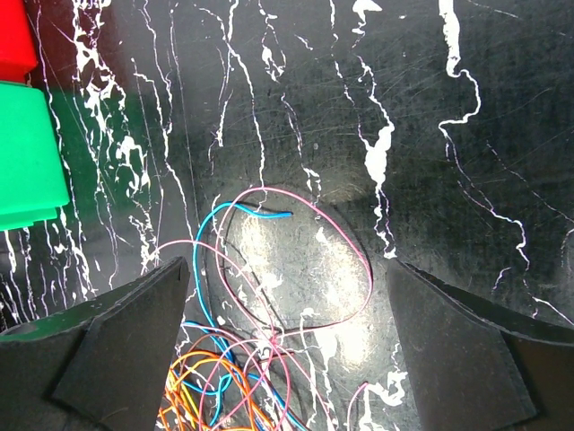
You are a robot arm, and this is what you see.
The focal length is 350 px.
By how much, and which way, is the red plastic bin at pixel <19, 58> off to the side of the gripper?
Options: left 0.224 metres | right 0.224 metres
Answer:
left 0.224 metres
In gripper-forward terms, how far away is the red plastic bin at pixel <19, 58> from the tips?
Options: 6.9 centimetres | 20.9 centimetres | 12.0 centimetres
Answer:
20.9 centimetres
